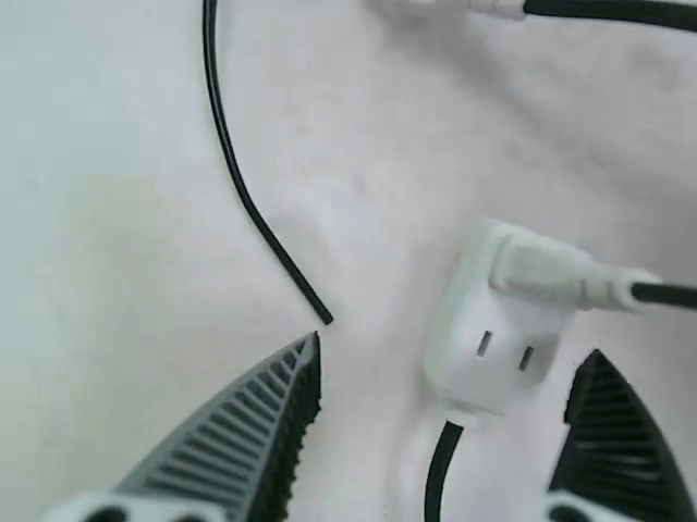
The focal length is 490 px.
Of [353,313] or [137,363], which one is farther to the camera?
[137,363]

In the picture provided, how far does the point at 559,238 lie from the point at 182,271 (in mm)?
123

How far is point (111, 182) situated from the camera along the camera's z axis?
177mm

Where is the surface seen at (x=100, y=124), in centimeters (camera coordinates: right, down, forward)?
(-8.8, -5.0, 17.6)

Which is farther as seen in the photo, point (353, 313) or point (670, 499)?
point (353, 313)

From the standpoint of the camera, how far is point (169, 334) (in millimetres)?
177

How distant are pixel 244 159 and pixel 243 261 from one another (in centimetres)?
3.4

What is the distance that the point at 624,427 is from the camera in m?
0.096

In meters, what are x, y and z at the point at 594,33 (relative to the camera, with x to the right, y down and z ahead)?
(0.067, -0.062, 0.134)

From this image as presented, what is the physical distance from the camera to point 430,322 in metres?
0.153

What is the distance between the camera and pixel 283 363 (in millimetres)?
108

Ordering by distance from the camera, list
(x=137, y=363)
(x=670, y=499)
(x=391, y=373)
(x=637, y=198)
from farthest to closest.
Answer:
(x=137, y=363), (x=391, y=373), (x=637, y=198), (x=670, y=499)

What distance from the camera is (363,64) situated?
0.494 feet

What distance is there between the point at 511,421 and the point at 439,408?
0.070 ft

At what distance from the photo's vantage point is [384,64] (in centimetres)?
14.9

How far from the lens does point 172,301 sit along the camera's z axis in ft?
0.576

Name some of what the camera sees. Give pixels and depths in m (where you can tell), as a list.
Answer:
- white plug (546, 272)
- white outlet socket (496, 344): 0.128 m
